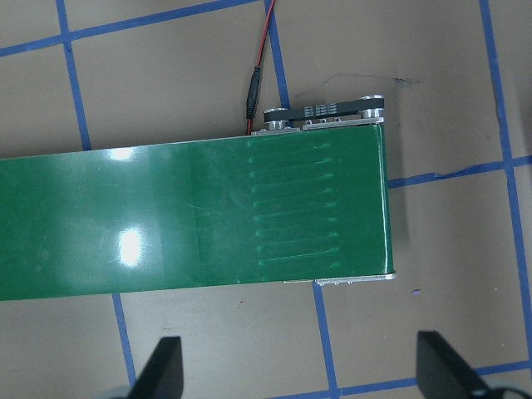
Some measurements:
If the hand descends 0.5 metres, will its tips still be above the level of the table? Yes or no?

no

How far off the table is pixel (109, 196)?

0.067 metres

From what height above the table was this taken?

0.457 metres

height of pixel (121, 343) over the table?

0.000 metres

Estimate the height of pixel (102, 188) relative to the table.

0.067 metres

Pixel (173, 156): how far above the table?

0.068 metres

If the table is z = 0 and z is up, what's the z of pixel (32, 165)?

0.066 metres

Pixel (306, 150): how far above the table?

0.070 metres

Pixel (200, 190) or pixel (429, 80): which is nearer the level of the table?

pixel (429, 80)

